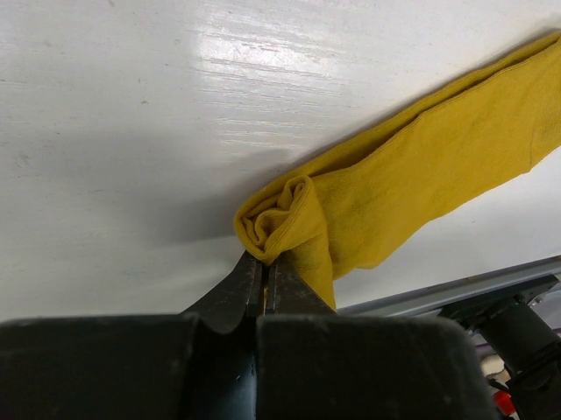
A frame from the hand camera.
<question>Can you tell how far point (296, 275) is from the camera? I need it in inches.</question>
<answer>4.1</answer>
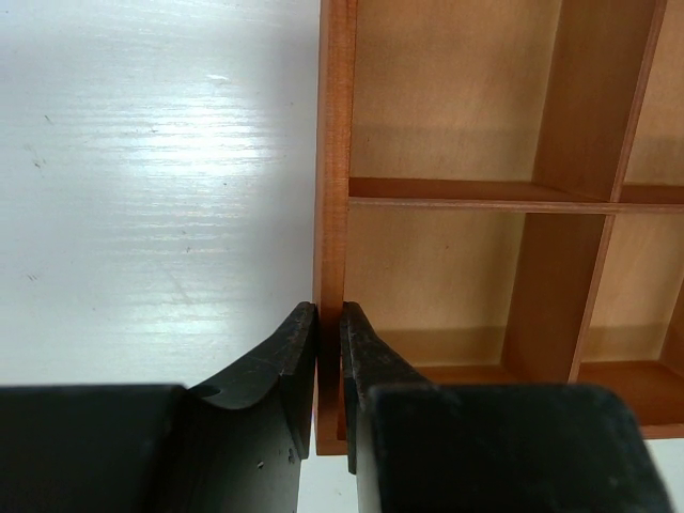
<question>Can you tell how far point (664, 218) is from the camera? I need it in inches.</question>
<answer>7.0</answer>
